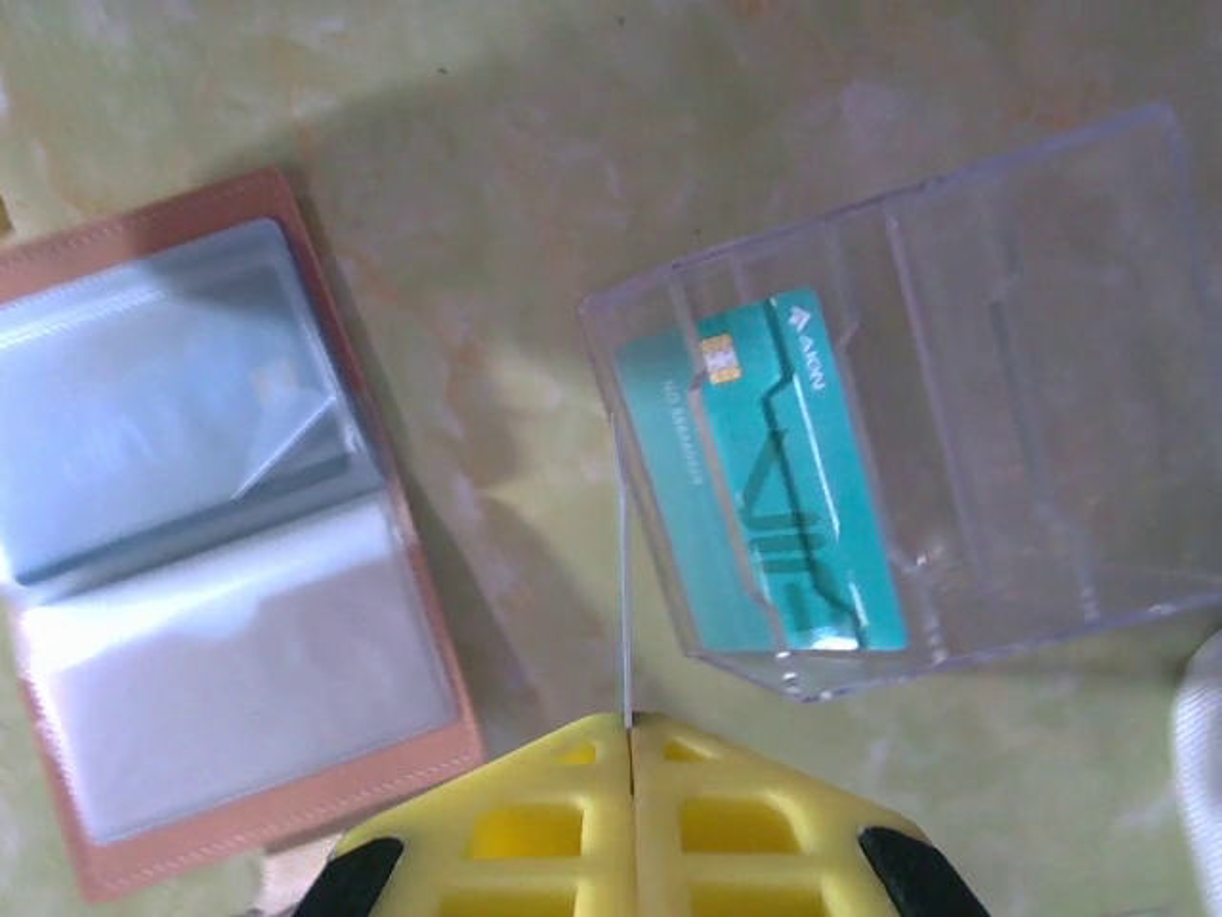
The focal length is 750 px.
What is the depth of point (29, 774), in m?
0.198
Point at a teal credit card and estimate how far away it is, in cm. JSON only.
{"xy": [804, 520], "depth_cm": 17.3}
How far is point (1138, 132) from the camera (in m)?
0.207
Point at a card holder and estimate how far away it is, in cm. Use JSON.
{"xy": [235, 654], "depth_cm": 18.6}
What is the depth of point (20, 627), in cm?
18.1
